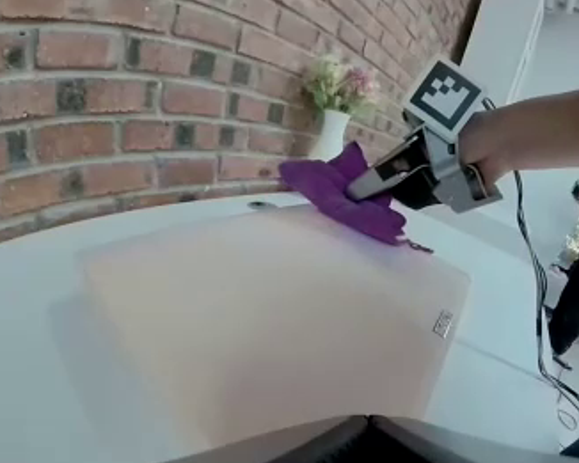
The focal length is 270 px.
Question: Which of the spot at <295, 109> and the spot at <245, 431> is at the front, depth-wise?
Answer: spot at <245, 431>

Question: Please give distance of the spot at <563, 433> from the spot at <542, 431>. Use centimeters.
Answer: 154.4

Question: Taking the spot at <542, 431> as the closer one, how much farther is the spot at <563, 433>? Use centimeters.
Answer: 53.9

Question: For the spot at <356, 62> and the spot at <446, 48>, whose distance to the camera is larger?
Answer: spot at <446, 48>

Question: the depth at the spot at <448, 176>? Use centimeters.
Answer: 25.9

